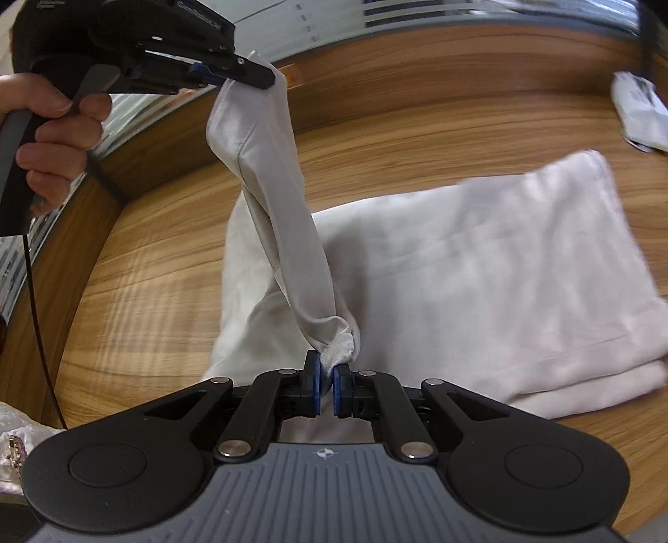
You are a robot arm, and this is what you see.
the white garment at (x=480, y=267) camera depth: 0.216 meters
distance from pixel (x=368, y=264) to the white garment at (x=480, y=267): 0.090 meters
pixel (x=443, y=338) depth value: 0.208 meters
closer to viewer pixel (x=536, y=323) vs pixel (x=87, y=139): pixel (x=87, y=139)
